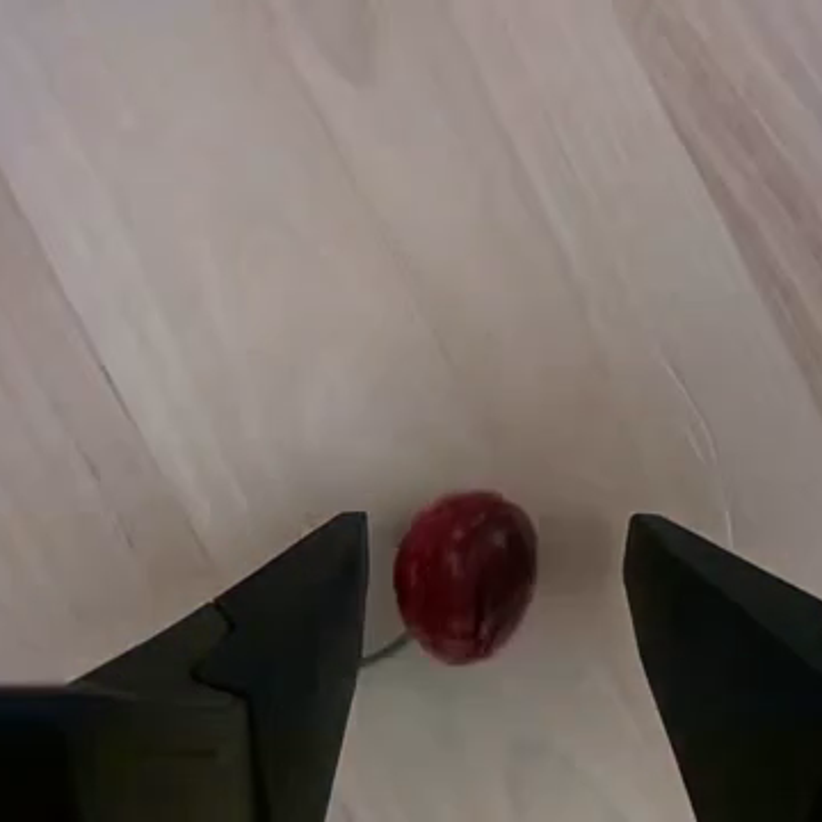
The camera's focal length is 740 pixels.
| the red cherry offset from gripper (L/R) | left: 0.6 centimetres |
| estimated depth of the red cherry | 9.5 centimetres |
